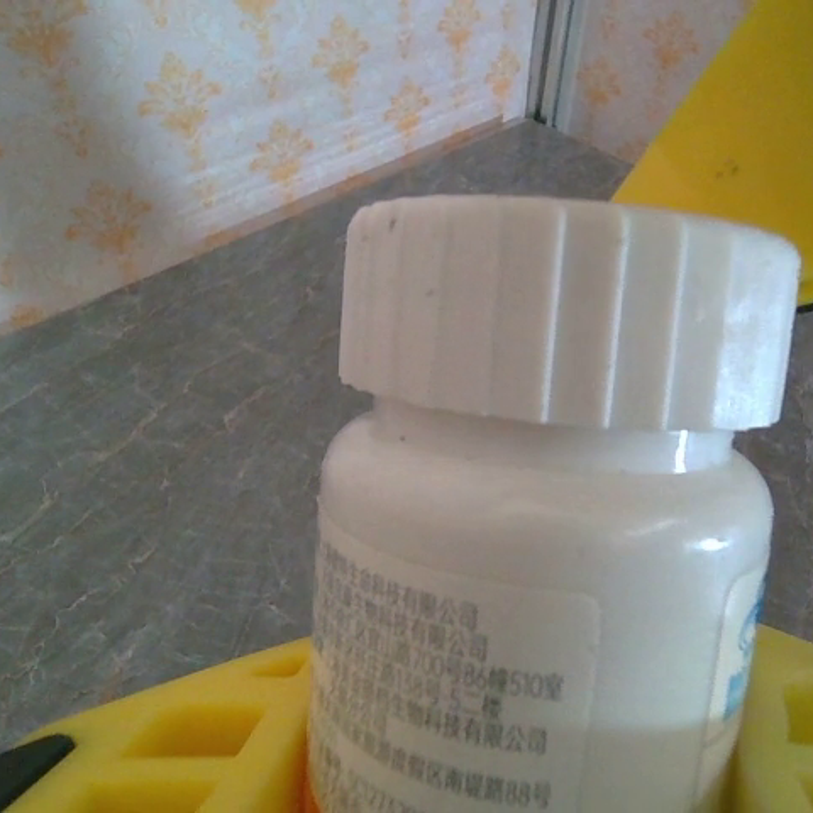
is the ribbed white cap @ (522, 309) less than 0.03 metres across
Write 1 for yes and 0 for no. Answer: 1
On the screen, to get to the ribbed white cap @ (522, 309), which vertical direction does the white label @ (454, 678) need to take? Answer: Up.
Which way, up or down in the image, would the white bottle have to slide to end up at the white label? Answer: Down.
